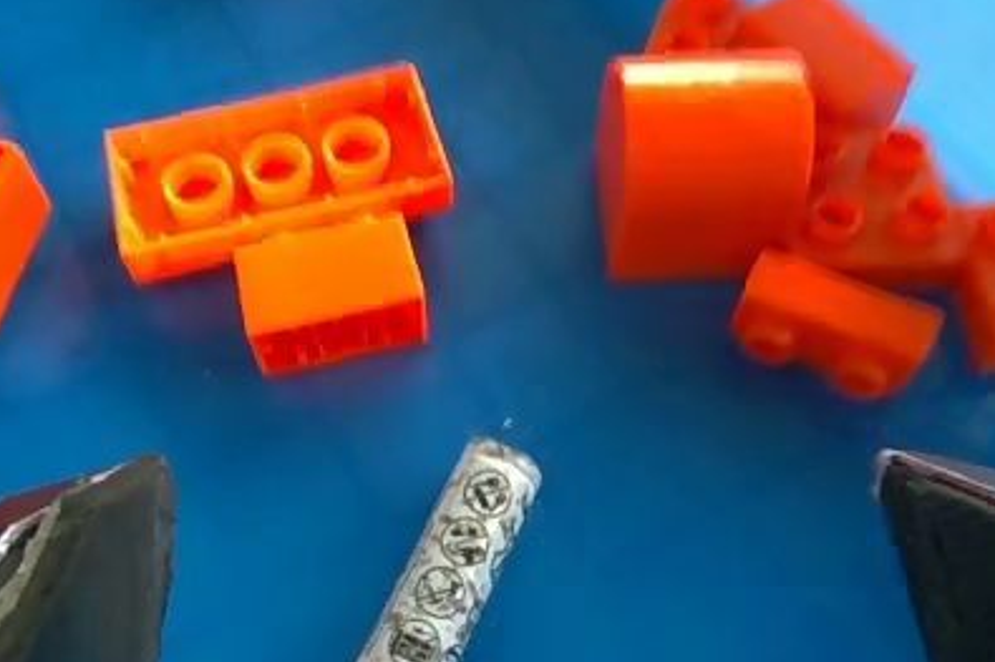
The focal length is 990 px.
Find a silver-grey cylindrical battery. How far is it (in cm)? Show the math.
Location: (409, 660)
Edges: (403, 571), (482, 611)
Apparent size = sqrt((482 - 403)^2 + (611 - 571)^2) = 89 px
True size ≈ 1.3 cm
Distance = focal length * true size / apparent size = 990 * 1.3 / 89 = 14.5 cm
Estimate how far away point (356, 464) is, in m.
0.168
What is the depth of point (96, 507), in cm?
7.9
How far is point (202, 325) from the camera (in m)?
0.182
